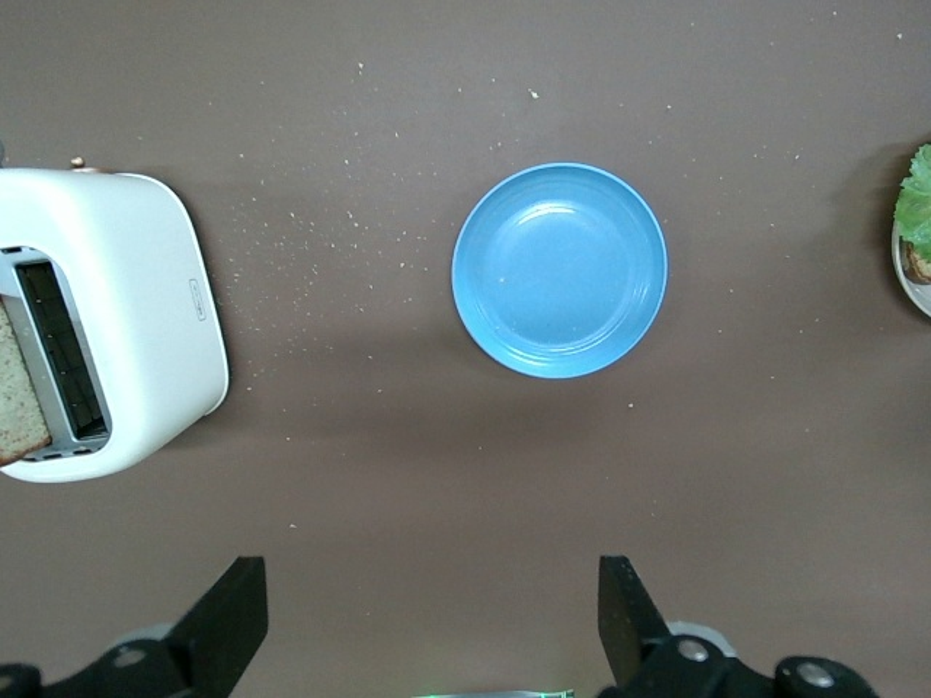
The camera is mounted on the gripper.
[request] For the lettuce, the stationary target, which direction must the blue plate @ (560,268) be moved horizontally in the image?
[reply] right
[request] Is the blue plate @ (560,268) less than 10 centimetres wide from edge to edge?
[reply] nope
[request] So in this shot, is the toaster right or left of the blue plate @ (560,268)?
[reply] left
